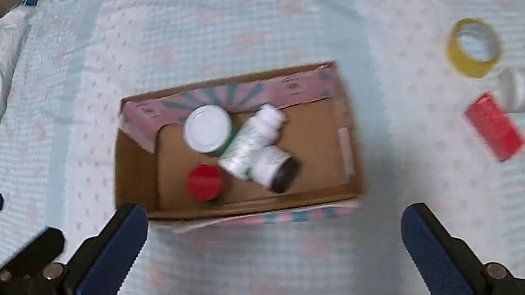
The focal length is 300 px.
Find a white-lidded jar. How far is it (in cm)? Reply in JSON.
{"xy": [207, 129], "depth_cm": 41.8}
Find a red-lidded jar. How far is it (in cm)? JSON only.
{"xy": [204, 182], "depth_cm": 39.9}
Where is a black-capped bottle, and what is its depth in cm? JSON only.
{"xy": [276, 167], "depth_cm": 37.9}
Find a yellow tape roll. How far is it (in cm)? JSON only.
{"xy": [474, 48], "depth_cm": 42.7}
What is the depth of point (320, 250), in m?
0.37
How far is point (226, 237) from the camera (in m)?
0.40
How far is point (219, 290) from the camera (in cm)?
37.1
